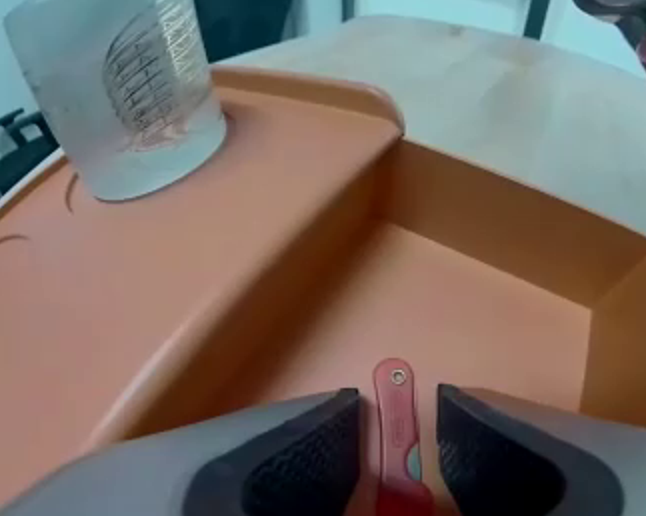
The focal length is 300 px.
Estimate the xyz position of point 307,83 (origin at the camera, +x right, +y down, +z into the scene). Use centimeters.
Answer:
(-1.0, -8.1, 13.0)

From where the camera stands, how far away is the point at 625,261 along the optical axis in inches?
3.47

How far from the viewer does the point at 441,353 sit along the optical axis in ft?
0.38

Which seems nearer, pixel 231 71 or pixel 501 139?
pixel 231 71

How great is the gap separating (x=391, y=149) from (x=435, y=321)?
7.7 centimetres

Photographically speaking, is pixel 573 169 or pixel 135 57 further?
pixel 573 169

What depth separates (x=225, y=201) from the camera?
0.334 ft

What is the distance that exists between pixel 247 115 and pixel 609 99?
519mm

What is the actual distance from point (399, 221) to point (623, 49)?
1.44 meters

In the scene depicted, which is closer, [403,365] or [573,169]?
[403,365]

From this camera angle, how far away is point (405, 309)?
130 millimetres

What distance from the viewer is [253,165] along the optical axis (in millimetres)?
112

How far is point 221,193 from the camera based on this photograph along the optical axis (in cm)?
10.4

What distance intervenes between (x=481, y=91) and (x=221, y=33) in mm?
1286

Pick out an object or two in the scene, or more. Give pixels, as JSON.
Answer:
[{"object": "clear glass bottle", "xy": [125, 71]}, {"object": "slim red utility knife", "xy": [395, 431]}]

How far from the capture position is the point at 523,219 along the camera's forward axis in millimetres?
109

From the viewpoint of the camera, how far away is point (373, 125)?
0.12 meters

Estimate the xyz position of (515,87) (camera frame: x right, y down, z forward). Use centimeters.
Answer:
(24.7, -23.1, 31.4)
